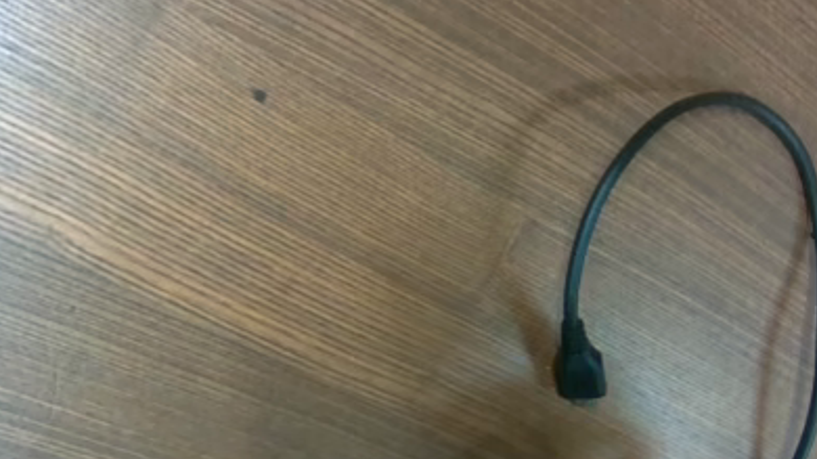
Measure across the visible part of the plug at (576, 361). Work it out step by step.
True span ≈ 3.7 cm
Endpoints: (570, 323), (583, 399)
Apparent span = √((583 - 570)² + (399 - 323)²) = 77 px
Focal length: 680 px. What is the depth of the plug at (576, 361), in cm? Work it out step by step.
Depth = focal length × true span / apparent span = 680 × 3.7 / 77 = 32.7 cm
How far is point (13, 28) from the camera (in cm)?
22.9
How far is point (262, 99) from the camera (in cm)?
25.3
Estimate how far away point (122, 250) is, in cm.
25.5
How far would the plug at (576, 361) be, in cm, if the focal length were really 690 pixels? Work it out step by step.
Depth = focal length × true span / apparent span = 690 × 3.7 / 77 = 33.2 cm
